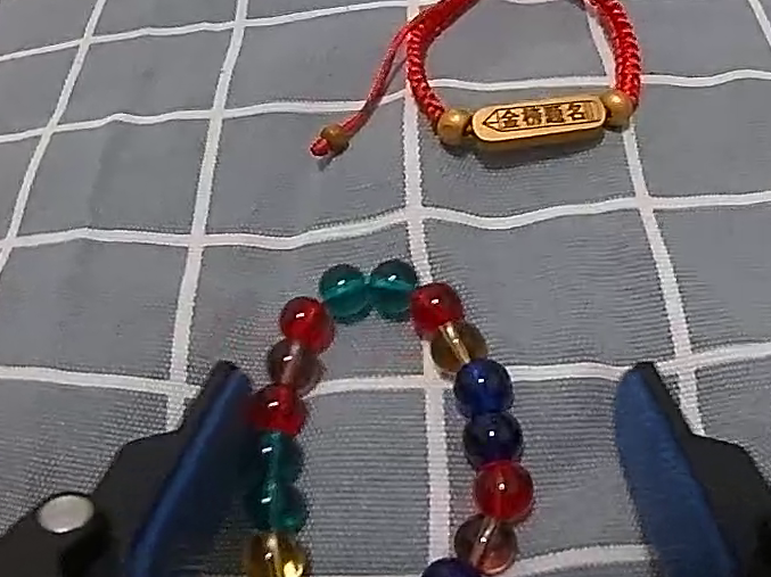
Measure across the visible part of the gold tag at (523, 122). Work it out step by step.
True size ≈ 3.0 cm
Edges: (470, 126), (605, 116)
Apparent size = √((605 - 470)² + (126 - 116)²) = 135 px
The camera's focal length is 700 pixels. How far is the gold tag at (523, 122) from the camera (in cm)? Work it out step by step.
Distance from the camera = focal length · true size / apparent size = 700 · 3.0 / 135 = 15.6 cm
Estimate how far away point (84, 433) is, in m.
0.113
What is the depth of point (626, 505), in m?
0.103
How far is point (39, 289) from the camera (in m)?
0.133
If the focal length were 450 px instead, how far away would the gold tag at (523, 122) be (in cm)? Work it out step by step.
Distance from the camera = focal length · true size / apparent size = 450 · 3.0 / 135 = 10.0 cm
